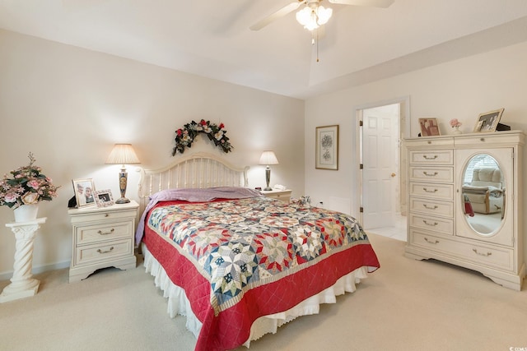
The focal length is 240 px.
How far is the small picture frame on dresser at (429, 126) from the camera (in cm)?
320.5
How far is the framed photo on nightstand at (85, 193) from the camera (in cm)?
275.0
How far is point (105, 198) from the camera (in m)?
2.797
